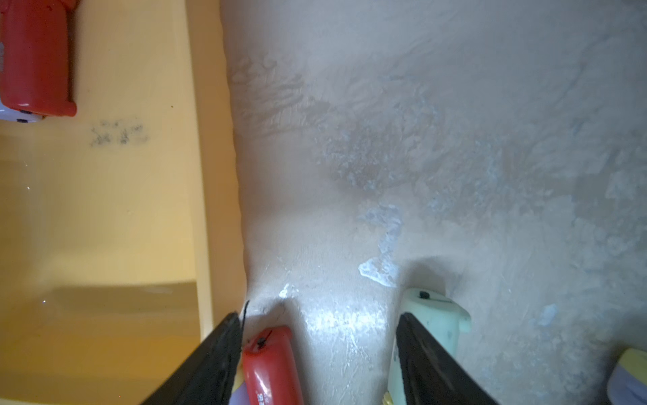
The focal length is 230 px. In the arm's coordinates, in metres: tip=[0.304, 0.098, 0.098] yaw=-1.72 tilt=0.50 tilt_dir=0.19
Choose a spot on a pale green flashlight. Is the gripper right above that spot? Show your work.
Pale green flashlight: at (434, 315)
Where the gripper would land: (340, 271)
Gap right in the image: about 0.060 m
Gap up in the image: about -0.013 m
Image right, in the arm's axes = (cos(yaw), sin(yaw)) = (cos(-1.72), sin(-1.72)) = (-0.149, -0.989)
Image up, in the arm's axes = (-sin(yaw), cos(yaw)) = (0.989, -0.149)
Move = gap right * image right + gap up * image up = 0.060 * (-0.149, -0.989) + (-0.013) * (0.989, -0.149) = (-0.022, -0.057) m
Goal = tip + move = (0.304, 0.098) + (-0.022, -0.057) = (0.282, 0.041) m
Distance to move = sqrt((-0.022)^2 + (-0.057)^2) = 0.061 m
Lined up (within 0.02 m)? 0.061 >= 0.02, so no
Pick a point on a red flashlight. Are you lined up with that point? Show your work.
Red flashlight: at (270, 365)
Where the gripper would land: (340, 271)
Gap right in the image: about -0.045 m
Gap up in the image: about -0.054 m
Image right, in the arm's axes = (cos(yaw), sin(yaw)) = (cos(-1.72), sin(-1.72)) = (-0.149, -0.989)
Image up, in the arm's axes = (-sin(yaw), cos(yaw)) = (0.989, -0.149)
Move = gap right * image right + gap up * image up = -0.045 * (-0.149, -0.989) + (-0.054) * (0.989, -0.149) = (-0.047, 0.053) m
Goal = tip + move = (0.304, 0.098) + (-0.047, 0.053) = (0.257, 0.151) m
Distance to move = sqrt((-0.047)^2 + 0.053^2) = 0.071 m
Lined up (within 0.02 m)? 0.071 >= 0.02, so no
